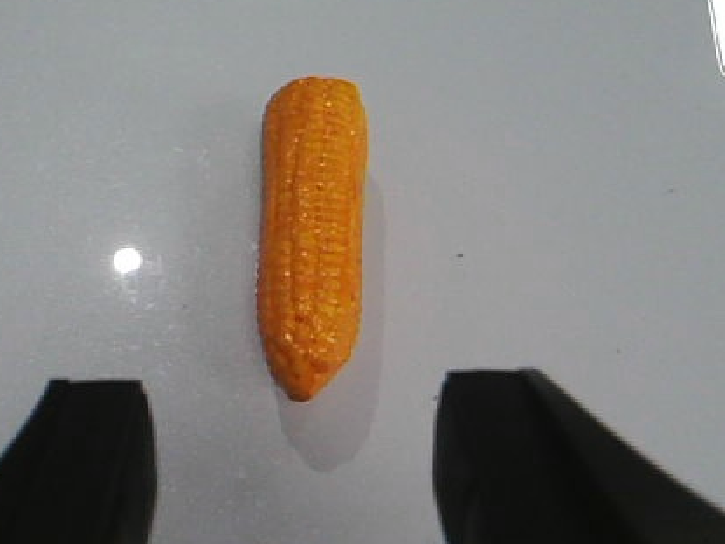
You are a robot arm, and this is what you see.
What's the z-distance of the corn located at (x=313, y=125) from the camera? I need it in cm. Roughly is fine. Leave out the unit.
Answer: 34
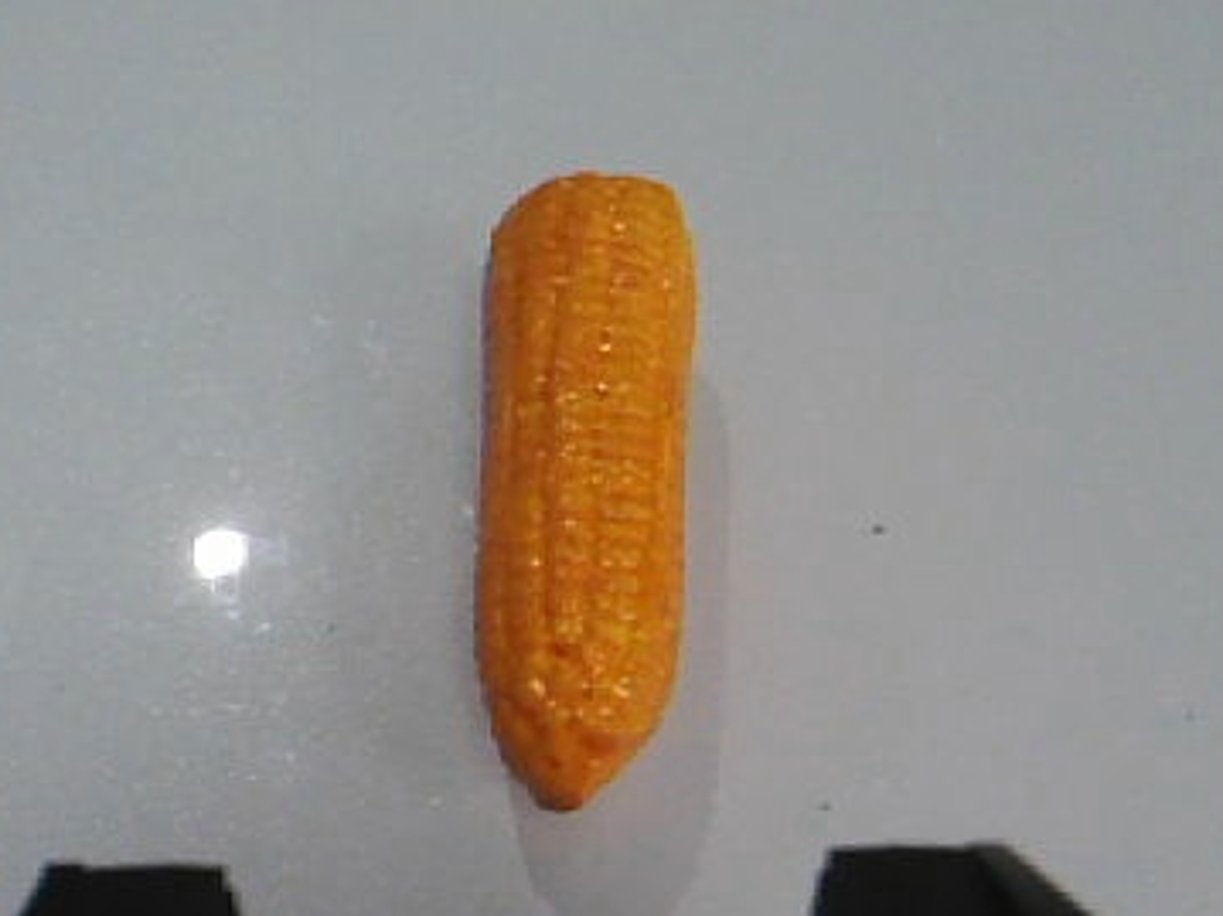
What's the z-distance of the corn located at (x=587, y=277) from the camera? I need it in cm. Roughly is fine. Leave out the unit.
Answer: 33
